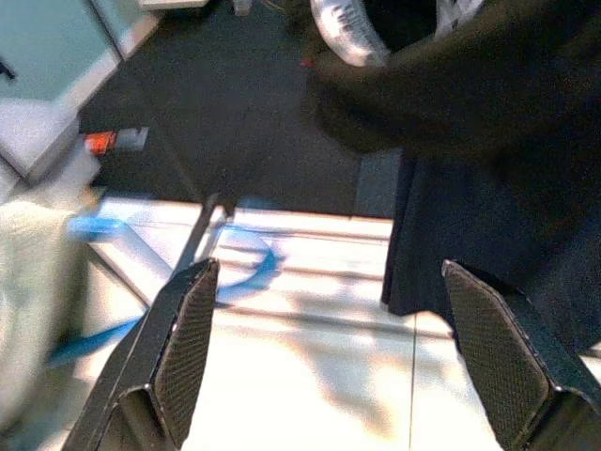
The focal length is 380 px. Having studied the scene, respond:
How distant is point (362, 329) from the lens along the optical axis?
34.71 inches

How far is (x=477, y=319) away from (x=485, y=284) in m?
0.01

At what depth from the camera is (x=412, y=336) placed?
0.86 meters

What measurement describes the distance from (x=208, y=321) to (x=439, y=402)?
0.83 m

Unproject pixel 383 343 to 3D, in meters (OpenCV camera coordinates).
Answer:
(0.189, 0.276, 0.862)

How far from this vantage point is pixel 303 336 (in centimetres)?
88.7

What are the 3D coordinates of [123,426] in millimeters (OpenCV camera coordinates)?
(-30, 35, 64)

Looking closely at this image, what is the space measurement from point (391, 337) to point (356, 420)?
0.630 ft

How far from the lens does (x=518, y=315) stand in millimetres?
81

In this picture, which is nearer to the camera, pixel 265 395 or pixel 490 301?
pixel 490 301

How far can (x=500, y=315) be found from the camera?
0.08 m

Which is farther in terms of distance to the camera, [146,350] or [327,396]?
[327,396]

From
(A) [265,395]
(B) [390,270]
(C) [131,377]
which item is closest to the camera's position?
(C) [131,377]

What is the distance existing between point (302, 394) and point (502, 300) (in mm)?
814

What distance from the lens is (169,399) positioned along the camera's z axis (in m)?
0.07

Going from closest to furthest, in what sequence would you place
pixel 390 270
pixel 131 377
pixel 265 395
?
pixel 131 377 < pixel 390 270 < pixel 265 395

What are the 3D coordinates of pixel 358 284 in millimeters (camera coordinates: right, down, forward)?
(143, 155, 944)

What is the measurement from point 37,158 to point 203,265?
1027mm

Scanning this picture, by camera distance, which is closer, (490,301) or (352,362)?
(490,301)

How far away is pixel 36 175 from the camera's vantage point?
3.034ft

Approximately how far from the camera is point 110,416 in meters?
0.06

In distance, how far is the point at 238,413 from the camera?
0.81m

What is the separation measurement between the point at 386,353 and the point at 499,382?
32.40 inches
